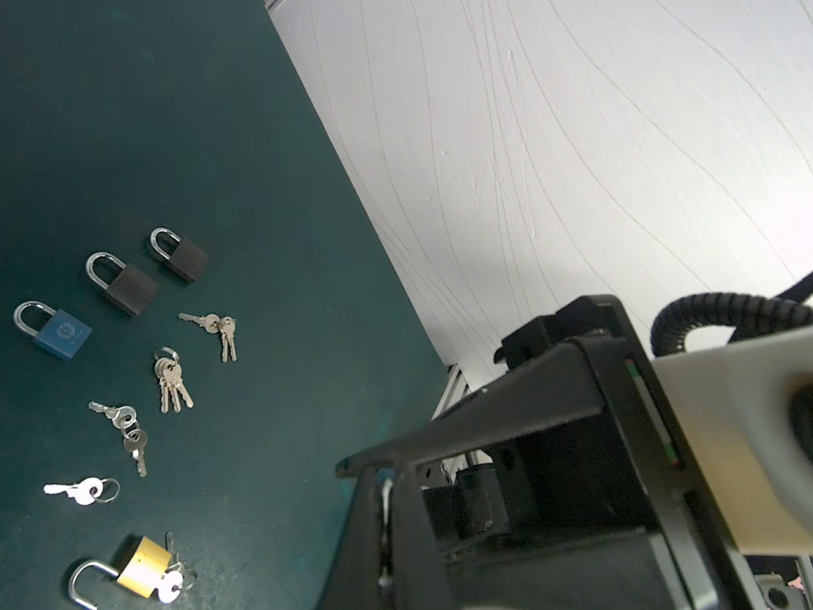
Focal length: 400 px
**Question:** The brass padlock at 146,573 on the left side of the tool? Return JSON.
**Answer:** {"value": true}

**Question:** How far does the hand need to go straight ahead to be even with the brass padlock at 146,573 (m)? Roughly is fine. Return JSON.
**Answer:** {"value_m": 0.09}

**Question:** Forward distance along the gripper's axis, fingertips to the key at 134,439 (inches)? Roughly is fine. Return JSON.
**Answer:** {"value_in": 6}

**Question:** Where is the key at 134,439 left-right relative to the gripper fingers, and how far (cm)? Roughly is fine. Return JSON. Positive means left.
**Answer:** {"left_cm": 17}

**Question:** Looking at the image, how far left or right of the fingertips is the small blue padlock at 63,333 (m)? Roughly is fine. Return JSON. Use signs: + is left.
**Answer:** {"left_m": 0.21}

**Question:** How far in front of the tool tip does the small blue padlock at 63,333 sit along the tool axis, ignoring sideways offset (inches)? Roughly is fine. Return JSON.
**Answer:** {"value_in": 6}

